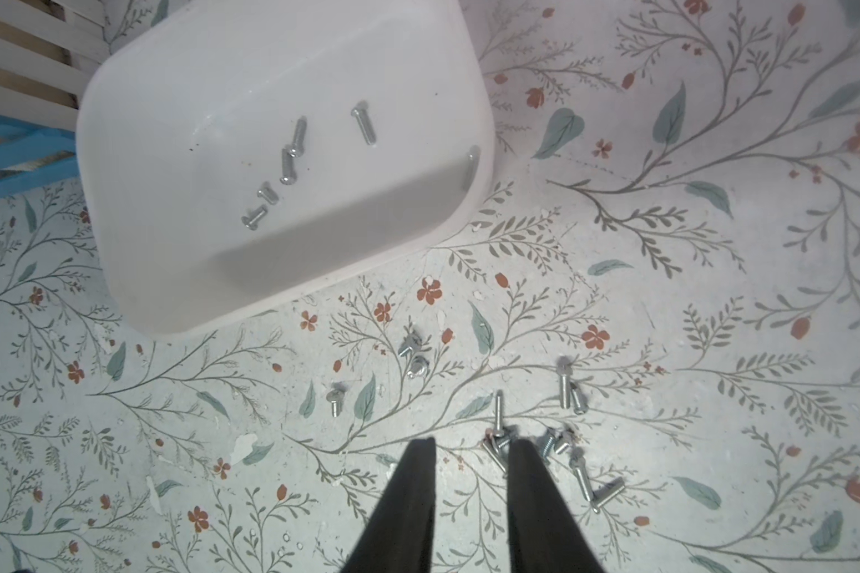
- To line the hand up with the storage box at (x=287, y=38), how far left or right, and how far up or down (inches)?
= 4.7 left and 3.7 up
